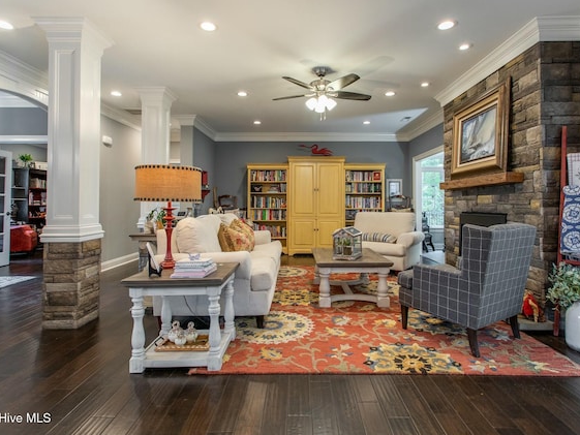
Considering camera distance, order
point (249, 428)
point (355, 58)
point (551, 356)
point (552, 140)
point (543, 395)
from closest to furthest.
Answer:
point (249, 428) → point (543, 395) → point (551, 356) → point (552, 140) → point (355, 58)

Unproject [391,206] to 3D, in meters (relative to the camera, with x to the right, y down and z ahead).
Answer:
(2.26, -0.25, 7.18)

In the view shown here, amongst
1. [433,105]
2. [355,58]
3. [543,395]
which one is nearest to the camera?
[543,395]

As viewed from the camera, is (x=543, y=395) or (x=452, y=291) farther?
(x=452, y=291)

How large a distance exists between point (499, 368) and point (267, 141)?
241 inches

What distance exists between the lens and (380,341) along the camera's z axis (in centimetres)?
244

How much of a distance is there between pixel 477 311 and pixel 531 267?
1351 mm

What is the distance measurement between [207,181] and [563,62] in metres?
5.30

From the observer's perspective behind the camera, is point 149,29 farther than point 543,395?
Yes

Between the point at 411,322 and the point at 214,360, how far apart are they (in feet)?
5.74

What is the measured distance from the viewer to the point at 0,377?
1.91 m

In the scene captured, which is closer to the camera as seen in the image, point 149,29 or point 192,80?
point 149,29

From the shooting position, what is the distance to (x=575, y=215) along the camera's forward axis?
2596 mm

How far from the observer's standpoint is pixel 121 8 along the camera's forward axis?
265 centimetres

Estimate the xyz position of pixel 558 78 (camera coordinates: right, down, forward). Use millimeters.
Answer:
(2378, -1235, 2860)

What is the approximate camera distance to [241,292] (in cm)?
259

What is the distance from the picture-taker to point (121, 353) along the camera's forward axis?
7.40ft

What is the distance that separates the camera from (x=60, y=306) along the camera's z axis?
2.75m

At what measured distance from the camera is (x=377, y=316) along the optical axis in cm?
300

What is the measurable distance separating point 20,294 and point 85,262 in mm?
1670

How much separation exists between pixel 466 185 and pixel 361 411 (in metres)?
3.12

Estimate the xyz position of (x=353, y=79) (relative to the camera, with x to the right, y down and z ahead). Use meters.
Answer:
(0.68, -1.49, 3.45)

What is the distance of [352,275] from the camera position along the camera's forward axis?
4.58 metres
